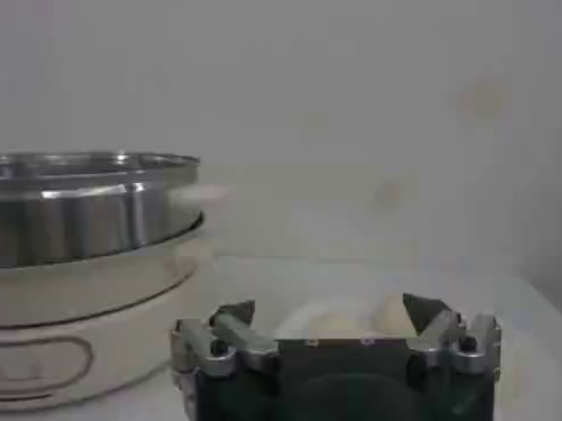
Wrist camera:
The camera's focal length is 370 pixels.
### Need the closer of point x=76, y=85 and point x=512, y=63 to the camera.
point x=512, y=63

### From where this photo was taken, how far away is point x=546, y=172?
~62.4 cm

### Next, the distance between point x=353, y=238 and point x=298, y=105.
~27.0 cm

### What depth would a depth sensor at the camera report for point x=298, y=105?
~69.1 cm

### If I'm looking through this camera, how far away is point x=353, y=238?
~71.5 cm

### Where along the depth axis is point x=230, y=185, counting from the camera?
~74.7 cm

